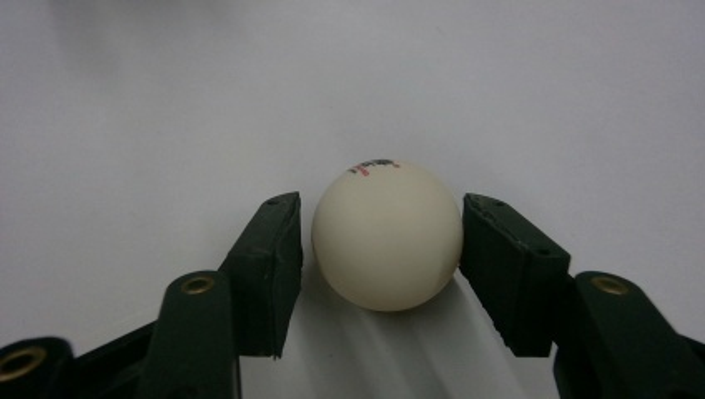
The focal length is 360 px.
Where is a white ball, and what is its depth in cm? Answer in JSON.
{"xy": [388, 223], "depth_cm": 7.5}
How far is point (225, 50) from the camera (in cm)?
15.1
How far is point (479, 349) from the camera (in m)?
0.10
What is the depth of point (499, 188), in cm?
12.7
